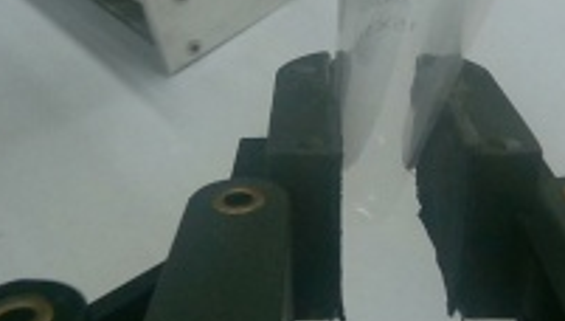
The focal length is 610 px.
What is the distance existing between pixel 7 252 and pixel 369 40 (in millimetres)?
215

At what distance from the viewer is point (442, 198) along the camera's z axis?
0.088 meters

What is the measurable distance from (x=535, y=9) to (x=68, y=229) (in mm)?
245

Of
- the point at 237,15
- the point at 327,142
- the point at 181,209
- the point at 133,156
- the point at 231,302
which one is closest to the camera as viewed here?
the point at 231,302

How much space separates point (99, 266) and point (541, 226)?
7.68 inches

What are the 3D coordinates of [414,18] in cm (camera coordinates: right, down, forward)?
(1.5, -1.6, 6.8)

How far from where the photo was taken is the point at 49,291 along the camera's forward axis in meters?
0.068

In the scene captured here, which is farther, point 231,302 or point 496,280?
point 496,280

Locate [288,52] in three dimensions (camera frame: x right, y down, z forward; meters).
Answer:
(0.003, -0.055, 0.305)

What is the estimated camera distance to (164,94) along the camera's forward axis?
0.970 feet

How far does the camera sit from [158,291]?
6.3 centimetres

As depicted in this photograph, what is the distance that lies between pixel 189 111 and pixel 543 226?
0.749ft

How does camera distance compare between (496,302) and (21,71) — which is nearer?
(496,302)

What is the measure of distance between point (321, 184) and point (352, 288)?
0.144 meters

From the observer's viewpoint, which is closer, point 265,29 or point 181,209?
point 181,209

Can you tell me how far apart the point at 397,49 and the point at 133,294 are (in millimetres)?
43

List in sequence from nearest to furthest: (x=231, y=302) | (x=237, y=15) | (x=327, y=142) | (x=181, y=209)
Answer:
1. (x=231, y=302)
2. (x=327, y=142)
3. (x=181, y=209)
4. (x=237, y=15)

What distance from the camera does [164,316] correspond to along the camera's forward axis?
5.9 centimetres

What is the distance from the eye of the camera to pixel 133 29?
308 millimetres

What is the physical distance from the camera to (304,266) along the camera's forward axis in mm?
84

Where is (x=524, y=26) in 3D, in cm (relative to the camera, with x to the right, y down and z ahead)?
(12.2, -6.7, 29.5)

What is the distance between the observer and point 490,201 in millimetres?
78

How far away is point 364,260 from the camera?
223 millimetres
